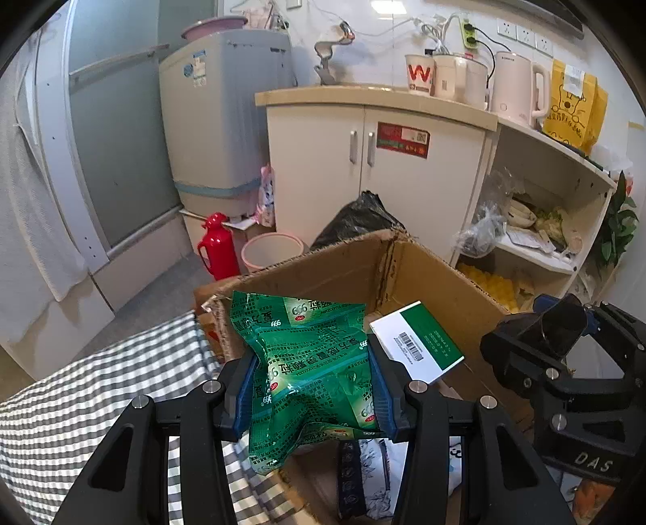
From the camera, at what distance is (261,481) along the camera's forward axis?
6.43 inches

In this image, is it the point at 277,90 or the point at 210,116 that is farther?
the point at 210,116

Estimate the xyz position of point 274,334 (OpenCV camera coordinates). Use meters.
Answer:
(-0.017, 0.025, 0.105)

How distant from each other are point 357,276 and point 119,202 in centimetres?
113.6

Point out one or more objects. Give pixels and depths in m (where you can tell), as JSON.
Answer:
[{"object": "cardboard box", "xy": [323, 275], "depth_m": 0.267}, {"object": "crumpled green packet", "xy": [311, 363], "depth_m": 0.095}, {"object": "striped cloth", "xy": [81, 396]}]

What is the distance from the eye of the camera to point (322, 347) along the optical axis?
0.337 feet

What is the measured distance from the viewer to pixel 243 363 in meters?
0.09

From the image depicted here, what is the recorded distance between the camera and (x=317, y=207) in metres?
0.85

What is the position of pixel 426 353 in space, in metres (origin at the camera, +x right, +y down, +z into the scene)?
(0.116, 0.079, 0.229)

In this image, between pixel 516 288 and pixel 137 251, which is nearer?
pixel 516 288

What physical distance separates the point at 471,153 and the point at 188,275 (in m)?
1.29

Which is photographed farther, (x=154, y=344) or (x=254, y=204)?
(x=254, y=204)

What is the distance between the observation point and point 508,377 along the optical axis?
0.278 feet

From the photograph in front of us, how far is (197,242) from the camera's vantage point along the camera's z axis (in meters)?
1.22

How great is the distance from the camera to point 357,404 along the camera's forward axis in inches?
3.53

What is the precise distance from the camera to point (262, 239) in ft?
3.23

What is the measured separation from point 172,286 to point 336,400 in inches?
49.34

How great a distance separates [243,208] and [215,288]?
0.38 m
